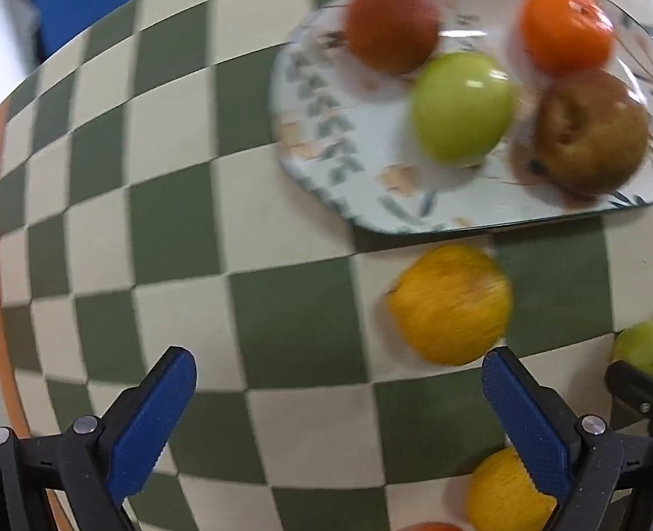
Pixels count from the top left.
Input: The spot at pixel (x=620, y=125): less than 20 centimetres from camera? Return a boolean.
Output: true
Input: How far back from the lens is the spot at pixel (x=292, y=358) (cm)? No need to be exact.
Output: It's roughly 21 centimetres from the lens.
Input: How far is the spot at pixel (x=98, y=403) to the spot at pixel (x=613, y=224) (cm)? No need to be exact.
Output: 41 centimetres or so.
